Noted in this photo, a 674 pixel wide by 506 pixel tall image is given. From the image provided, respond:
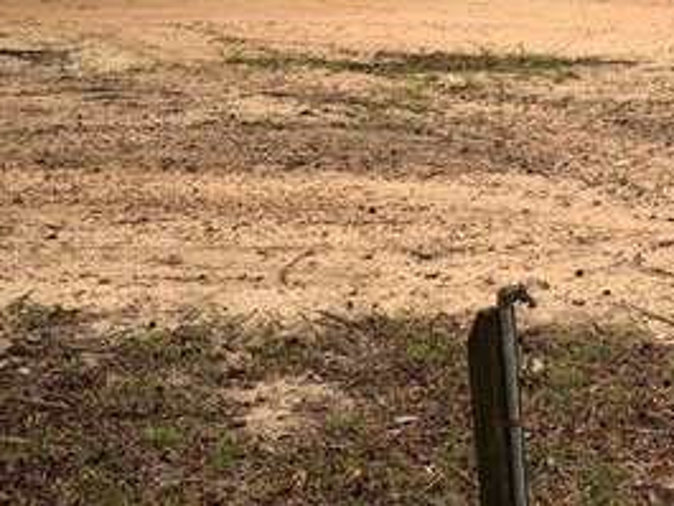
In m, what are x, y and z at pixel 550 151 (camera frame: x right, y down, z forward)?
(1.54, -0.73, 8.18)

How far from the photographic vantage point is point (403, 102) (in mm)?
9997

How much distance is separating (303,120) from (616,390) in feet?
17.5

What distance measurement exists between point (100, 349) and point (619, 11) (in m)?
12.4

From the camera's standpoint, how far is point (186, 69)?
11.9m

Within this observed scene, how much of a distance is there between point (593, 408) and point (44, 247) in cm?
346

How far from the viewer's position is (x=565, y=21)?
580 inches

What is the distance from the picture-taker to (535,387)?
15.0 feet

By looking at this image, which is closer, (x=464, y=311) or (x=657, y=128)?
(x=464, y=311)

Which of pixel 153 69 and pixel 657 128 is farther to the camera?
pixel 153 69

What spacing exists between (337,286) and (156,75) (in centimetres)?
637

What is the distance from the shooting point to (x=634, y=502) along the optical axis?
12.3 feet

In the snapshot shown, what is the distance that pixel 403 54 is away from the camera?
12.4 metres

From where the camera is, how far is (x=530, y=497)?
12.4ft

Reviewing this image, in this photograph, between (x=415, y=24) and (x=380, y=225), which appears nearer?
(x=380, y=225)

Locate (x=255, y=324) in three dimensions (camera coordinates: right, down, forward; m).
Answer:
(-0.36, 0.32, 5.41)

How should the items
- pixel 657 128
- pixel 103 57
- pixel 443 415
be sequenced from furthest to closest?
pixel 103 57 → pixel 657 128 → pixel 443 415

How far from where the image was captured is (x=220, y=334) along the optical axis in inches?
210

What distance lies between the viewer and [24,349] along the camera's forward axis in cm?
523

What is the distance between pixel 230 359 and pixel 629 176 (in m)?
3.54

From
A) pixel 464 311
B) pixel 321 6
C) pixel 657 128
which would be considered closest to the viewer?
pixel 464 311

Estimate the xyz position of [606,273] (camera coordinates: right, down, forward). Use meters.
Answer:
(1.38, 0.11, 5.80)

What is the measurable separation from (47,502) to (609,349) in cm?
232
